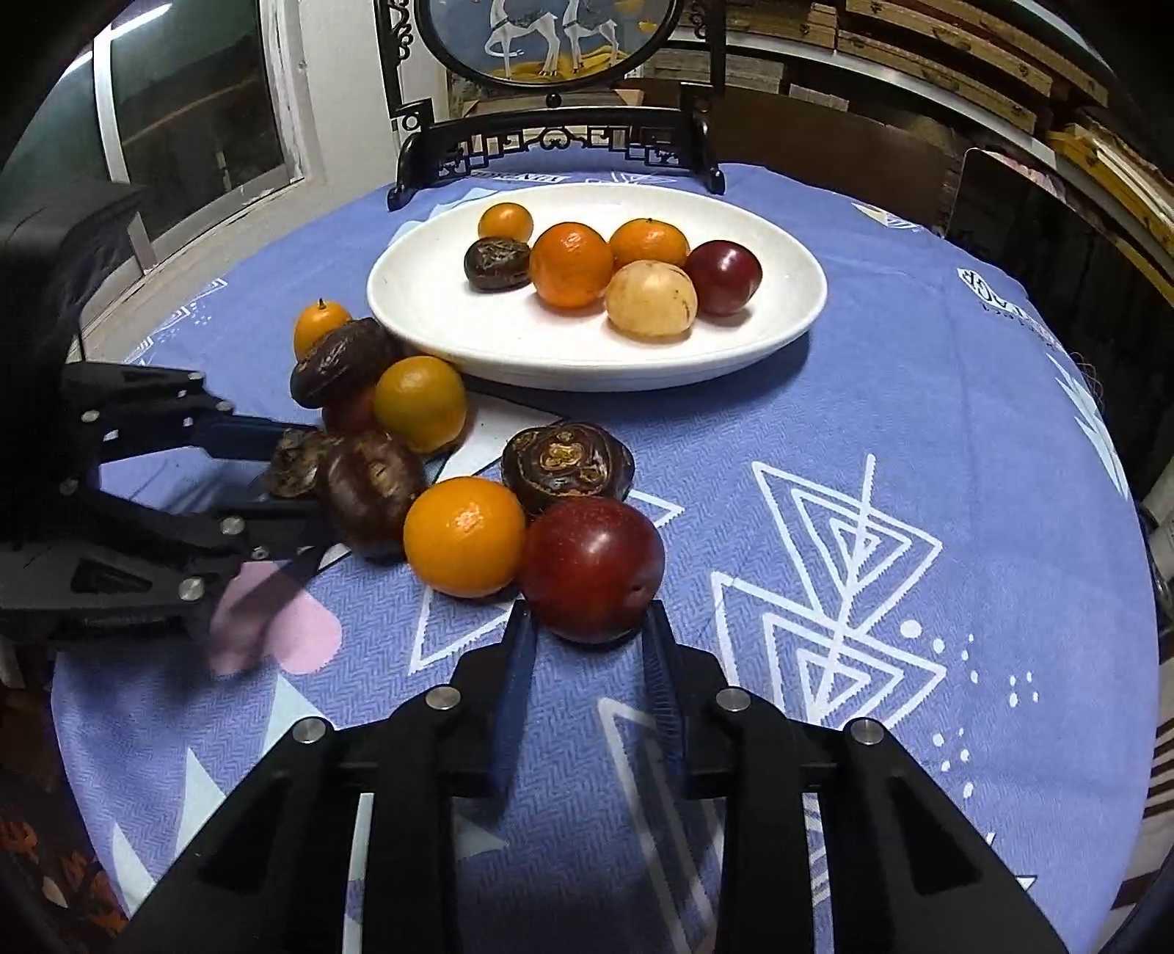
Measure the width of the red fruit at 593,558 from the image.
[A] 36 millimetres
[B] 20 millimetres
[A] 36 millimetres

How far into the scene is the red fruit at 593,558, counting from the camera?
[A] 104 millimetres
[B] 30 millimetres
[C] 194 millimetres
[D] 56 millimetres
[A] 104 millimetres

Which has the larger distance to the camera, the white plate at 499,336 or the blue patterned cloth at 894,514?
[A] the white plate
[B] the blue patterned cloth
[A] the white plate

What distance is there between the tan speckled potato-like fruit at 650,299 and the blue patterned cloth at 894,514?
[A] 215 millimetres
[B] 137 millimetres
[C] 339 millimetres
[B] 137 millimetres

